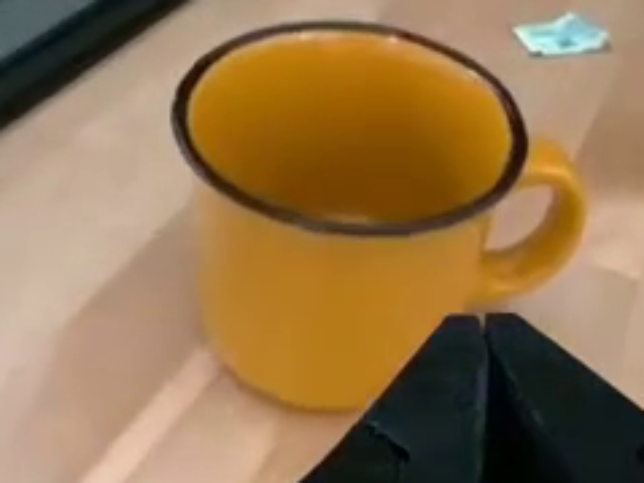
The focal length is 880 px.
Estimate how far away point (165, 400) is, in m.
0.30
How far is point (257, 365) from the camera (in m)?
0.29
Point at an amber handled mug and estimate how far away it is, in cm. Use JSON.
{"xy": [351, 136], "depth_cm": 32.8}
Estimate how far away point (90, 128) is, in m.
0.41
